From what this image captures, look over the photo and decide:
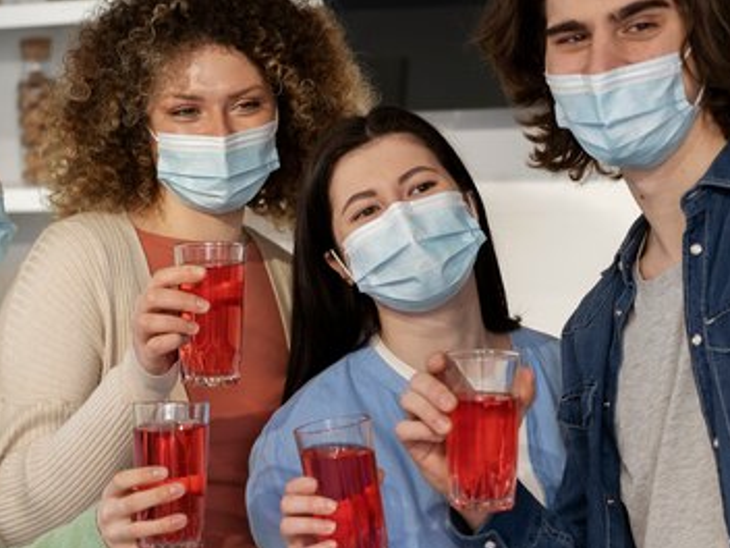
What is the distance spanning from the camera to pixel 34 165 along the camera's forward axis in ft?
11.5

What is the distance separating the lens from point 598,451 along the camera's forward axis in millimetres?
1829

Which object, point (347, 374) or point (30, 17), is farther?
point (30, 17)

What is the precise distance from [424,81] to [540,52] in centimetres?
134

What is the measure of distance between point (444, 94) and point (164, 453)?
1698 mm

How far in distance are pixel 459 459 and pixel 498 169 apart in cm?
177

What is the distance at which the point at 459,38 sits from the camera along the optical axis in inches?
126

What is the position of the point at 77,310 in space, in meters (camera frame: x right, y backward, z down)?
(-0.40, -2.17, 0.05)

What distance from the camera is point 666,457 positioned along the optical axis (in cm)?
173

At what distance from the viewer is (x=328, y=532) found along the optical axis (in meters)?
1.75

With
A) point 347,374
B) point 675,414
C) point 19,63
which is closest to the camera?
point 675,414

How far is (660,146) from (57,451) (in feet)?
2.86

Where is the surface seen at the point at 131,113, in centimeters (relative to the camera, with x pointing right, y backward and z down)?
(-35, -236, -24)

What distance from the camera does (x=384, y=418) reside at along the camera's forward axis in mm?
2044

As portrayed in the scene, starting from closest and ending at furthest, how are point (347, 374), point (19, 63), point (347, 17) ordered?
point (347, 374), point (347, 17), point (19, 63)

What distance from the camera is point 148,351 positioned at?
1992 mm

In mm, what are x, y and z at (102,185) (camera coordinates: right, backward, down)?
(-392, -2360, -132)

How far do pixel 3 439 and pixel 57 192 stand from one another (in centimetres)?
49

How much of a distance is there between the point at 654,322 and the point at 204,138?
2.48ft

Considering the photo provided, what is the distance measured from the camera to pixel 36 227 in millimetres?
3858

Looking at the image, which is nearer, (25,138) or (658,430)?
(658,430)

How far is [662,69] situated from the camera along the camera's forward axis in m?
1.75

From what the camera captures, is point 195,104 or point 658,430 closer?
point 658,430
